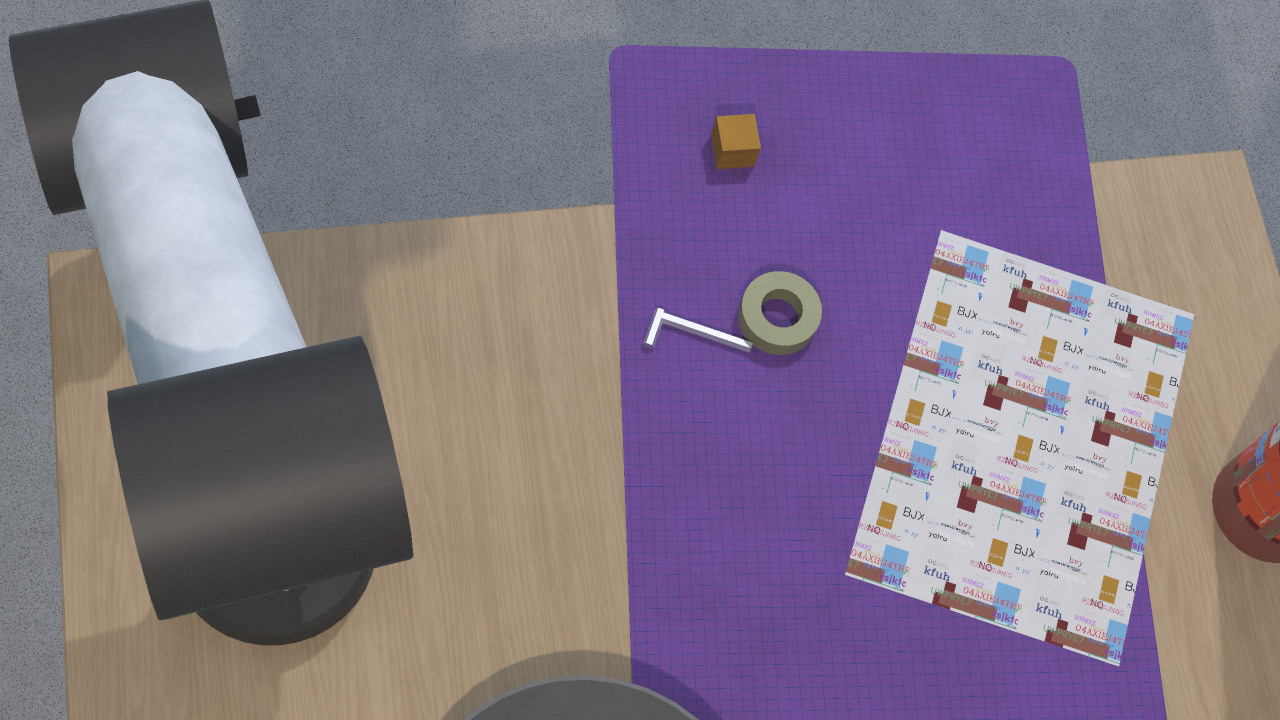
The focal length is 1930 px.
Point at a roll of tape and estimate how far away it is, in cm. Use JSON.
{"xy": [787, 292], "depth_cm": 146.9}
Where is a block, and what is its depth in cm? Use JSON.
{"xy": [735, 141], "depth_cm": 149.5}
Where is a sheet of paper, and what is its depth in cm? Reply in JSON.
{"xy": [1024, 448], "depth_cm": 145.9}
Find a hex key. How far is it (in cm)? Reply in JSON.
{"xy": [691, 328], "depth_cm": 145.7}
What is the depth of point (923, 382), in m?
1.470
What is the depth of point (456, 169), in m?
2.203
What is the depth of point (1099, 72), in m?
2.350
